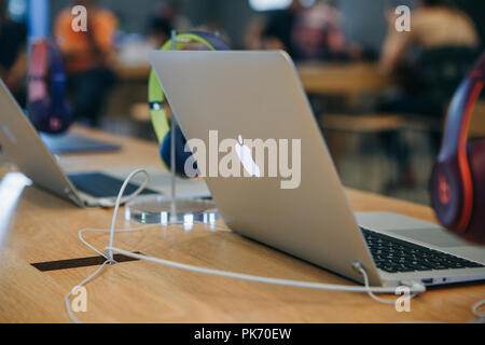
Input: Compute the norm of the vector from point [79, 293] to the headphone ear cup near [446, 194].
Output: Approximately 35.2 centimeters
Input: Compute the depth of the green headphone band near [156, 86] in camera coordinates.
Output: Approximately 133.5 centimeters
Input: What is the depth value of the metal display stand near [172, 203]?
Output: Approximately 124.4 centimeters
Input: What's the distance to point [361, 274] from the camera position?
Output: Approximately 95.2 centimeters
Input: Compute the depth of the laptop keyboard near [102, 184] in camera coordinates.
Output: Approximately 143.8 centimeters
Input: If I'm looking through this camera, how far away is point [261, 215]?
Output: Approximately 106.9 centimeters
